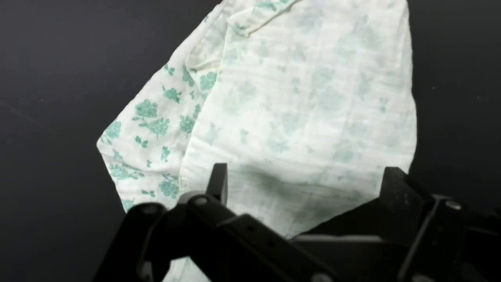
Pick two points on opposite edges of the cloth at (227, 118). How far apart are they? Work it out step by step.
Physical size ≈ 19.1 cm
Endpoints: (116, 118), (415, 118)
Size in pixels = 415 - 116 = 299 px
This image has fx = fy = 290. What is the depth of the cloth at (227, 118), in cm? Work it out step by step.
Depth = focal length · physical size / size in pixels = 290 · 19.1 / 299 = 18.5 cm
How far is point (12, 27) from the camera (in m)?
0.215
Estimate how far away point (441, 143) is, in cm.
20.1
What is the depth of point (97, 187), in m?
0.231
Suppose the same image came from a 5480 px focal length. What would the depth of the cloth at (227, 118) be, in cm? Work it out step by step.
Depth = focal length · physical size / size in pixels = 5480 · 19.1 / 299 = 350.1 cm
